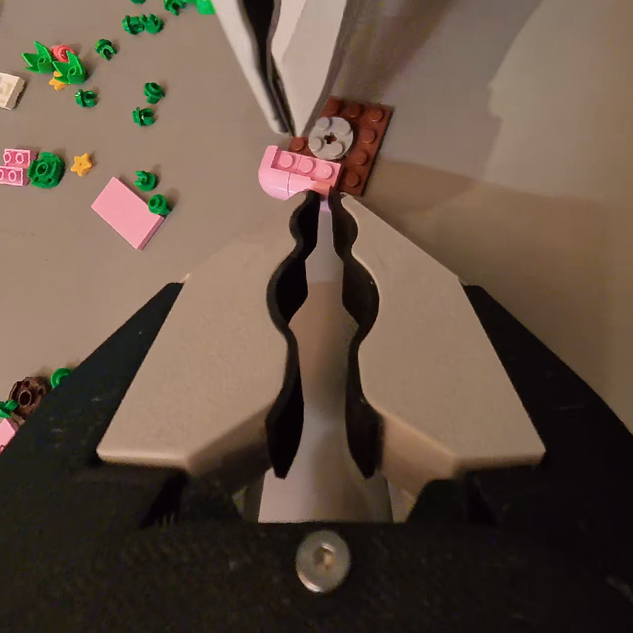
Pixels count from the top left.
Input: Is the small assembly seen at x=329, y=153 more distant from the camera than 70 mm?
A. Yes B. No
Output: A.
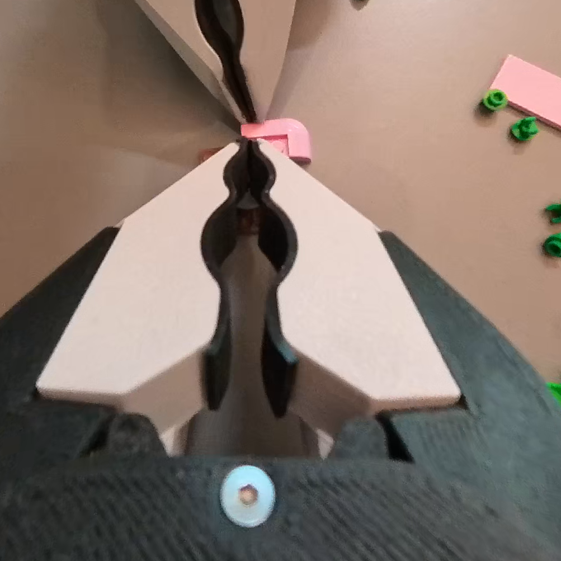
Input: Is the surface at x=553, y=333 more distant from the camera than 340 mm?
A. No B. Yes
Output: A.
